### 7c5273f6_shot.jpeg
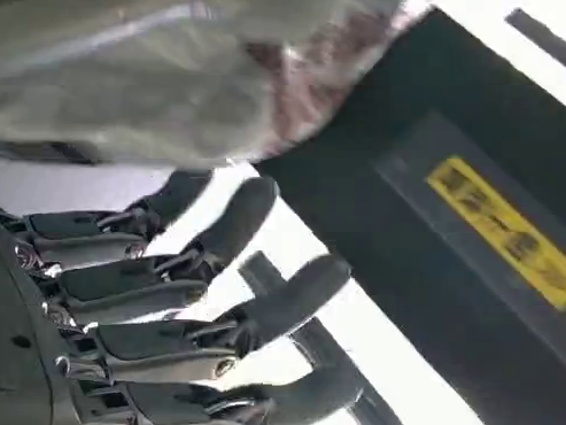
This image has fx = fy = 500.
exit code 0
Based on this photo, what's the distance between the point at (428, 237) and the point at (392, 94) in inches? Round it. 3
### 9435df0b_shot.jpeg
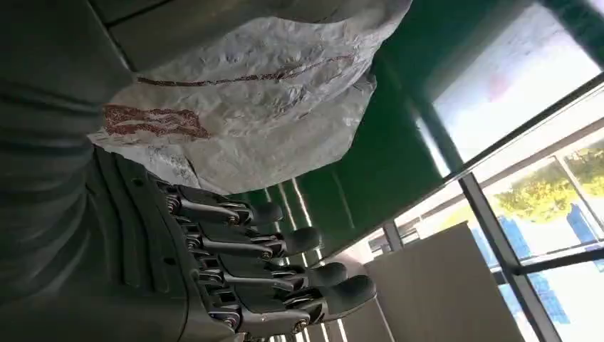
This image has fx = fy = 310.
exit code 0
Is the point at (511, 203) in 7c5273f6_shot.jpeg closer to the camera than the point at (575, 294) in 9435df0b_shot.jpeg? yep
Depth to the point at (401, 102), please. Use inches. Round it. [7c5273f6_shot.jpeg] 11
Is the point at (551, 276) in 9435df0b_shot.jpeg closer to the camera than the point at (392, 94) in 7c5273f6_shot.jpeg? nope
